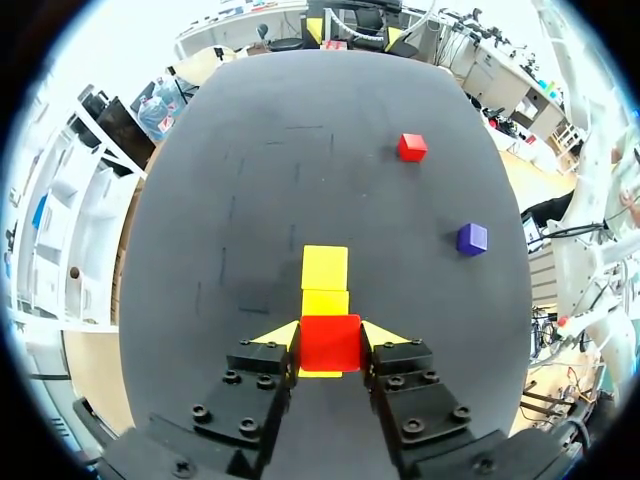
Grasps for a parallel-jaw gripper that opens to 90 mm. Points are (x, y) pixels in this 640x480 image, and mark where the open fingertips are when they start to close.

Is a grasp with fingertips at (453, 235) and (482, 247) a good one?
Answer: Yes

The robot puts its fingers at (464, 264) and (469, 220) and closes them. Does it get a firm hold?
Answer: Yes

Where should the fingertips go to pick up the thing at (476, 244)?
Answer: [[453, 215], [481, 268]]

